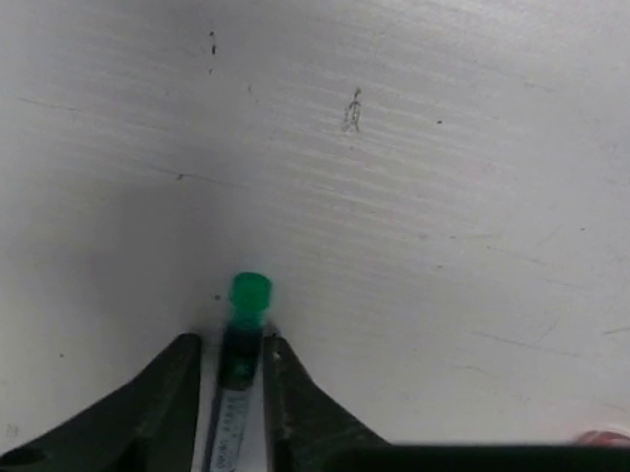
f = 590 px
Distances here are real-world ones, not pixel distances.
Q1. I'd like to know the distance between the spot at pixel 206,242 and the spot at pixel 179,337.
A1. ~2.4 centimetres

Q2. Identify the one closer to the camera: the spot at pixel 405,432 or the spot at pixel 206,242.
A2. the spot at pixel 206,242

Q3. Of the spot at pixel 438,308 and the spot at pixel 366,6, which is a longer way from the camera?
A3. the spot at pixel 438,308

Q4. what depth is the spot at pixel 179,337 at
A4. ~13.9 centimetres

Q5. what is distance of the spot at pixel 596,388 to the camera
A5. ~16.1 centimetres

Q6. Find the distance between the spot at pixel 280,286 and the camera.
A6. ~14.1 centimetres

